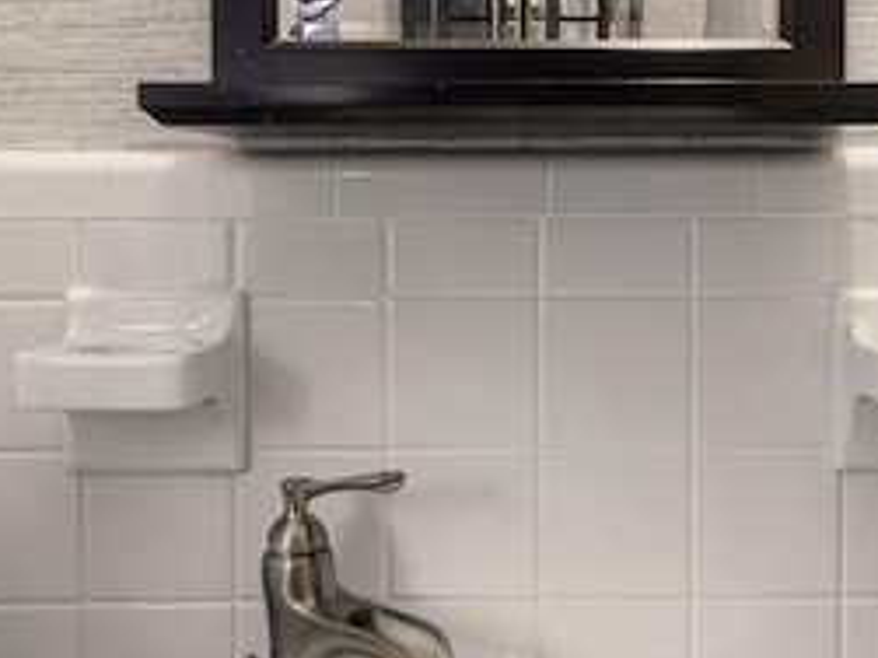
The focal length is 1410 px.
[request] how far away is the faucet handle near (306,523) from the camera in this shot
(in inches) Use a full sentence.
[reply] From where the picture was taken, the faucet handle near (306,523) is about 35.8 inches away.
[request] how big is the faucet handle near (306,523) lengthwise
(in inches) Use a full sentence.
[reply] The longest visible dimension of the faucet handle near (306,523) is 3.8 inches.
